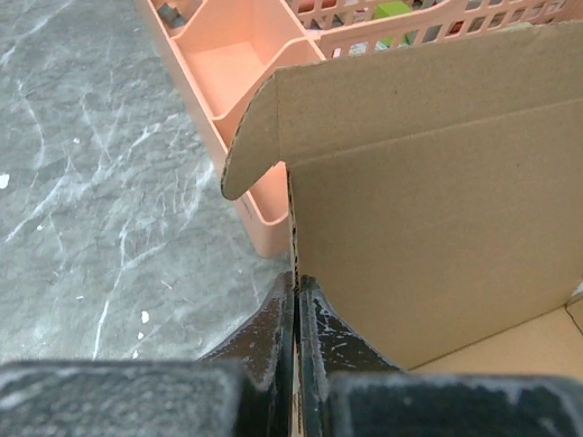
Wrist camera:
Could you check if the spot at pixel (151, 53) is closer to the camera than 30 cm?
No
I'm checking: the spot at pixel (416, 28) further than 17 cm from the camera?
Yes
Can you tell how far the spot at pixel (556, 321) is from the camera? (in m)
Roughly 0.270 m
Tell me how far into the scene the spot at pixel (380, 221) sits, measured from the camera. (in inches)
Roughly 6.4 in
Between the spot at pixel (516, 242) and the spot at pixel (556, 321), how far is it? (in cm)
Roughly 10.5 cm
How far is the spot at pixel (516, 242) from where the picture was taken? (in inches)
Roughly 8.1 in
